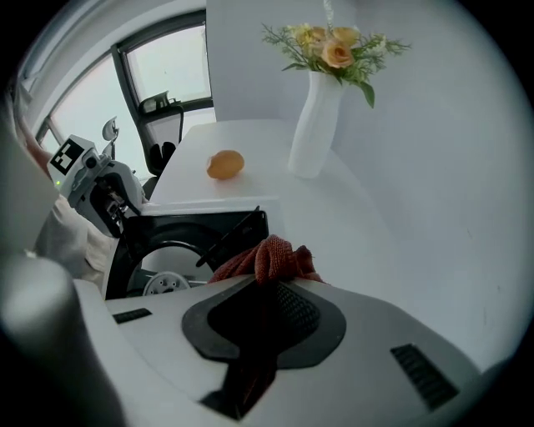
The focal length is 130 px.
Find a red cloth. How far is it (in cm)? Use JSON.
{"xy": [273, 260], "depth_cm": 9.8}
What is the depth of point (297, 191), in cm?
29.4
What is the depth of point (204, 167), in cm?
33.3
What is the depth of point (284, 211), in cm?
26.1
